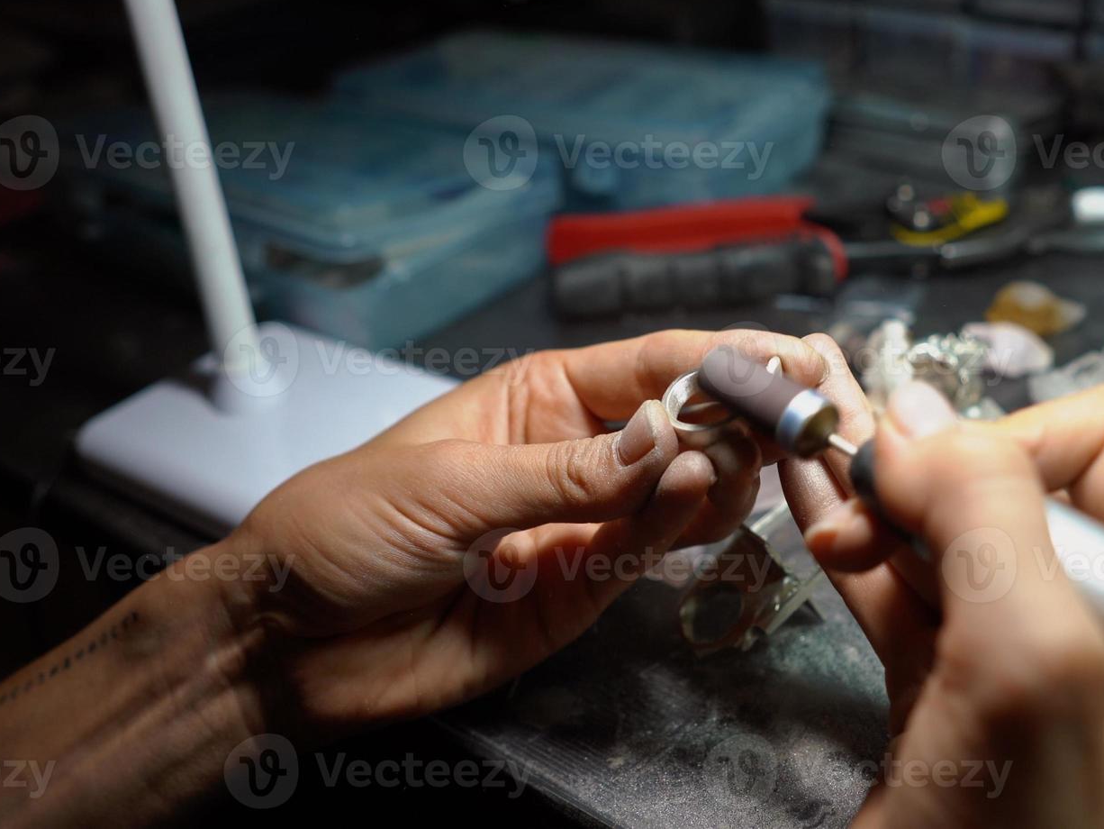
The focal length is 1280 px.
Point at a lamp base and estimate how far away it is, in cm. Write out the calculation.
Position in the image: (251, 435)
Edge pixels: (95, 473), (452, 379)
Size in pixels = √((452 - 95)² + (473 - 379)²) = 369 px
Physical size ≈ 12.4 cm
Depth = focal length · physical size / size in pixels = 1280 · 12.4 / 369 = 43.0 cm
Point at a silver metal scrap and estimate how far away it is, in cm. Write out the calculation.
Position in the image: (753, 583)
Edge pixels: (693, 649), (799, 530)
Size in pixels = √((799 - 693)² + (649 - 530)²) = 159 px
Physical size ≈ 4.5 cm
Depth = focal length · physical size / size in pixels = 1280 · 4.5 / 159 = 36.2 cm
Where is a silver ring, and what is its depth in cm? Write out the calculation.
Position in the image: (684, 401)
Edge pixels: (673, 424), (782, 363)
Size in pixels = √((782 - 673)² + (424 - 363)²) = 125 px
Physical size ≈ 3.0 cm
Depth = focal length · physical size / size in pixels = 1280 · 3.0 / 125 = 30.7 cm
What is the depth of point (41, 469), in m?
0.46
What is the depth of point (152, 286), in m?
0.57
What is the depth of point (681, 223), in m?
0.52
